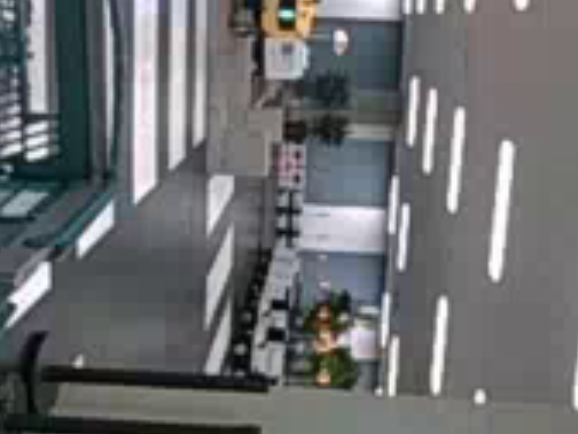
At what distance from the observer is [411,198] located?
962.5cm

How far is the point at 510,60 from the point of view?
6.524 m

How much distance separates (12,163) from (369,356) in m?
10.869

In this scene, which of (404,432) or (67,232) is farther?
(404,432)

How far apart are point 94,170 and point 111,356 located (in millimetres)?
3627

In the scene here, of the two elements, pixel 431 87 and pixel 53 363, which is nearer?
pixel 53 363

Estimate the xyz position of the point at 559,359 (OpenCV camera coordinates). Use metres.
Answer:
(1.756, 0.923, 4.921)

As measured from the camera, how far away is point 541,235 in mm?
5434

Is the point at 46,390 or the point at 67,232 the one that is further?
the point at 46,390

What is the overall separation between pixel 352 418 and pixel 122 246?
1.628 m

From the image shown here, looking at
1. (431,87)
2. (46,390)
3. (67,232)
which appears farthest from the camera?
(431,87)

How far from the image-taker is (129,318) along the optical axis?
424.3cm

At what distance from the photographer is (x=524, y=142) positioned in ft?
19.767

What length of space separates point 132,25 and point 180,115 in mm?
1438

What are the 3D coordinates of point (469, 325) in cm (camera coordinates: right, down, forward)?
(179.1, 106.5, 749.8)

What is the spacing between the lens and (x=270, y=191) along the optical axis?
1116.3 cm

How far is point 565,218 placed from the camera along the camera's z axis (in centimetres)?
494.0

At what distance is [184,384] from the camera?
9.382 feet

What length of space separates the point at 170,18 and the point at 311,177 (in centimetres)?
647.4

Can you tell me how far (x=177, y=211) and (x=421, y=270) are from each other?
5091 mm

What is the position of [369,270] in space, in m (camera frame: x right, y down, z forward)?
(1.190, 0.769, 11.095)

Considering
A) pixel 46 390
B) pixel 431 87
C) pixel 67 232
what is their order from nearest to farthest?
pixel 67 232
pixel 46 390
pixel 431 87

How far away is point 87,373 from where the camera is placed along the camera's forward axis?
9.418 ft
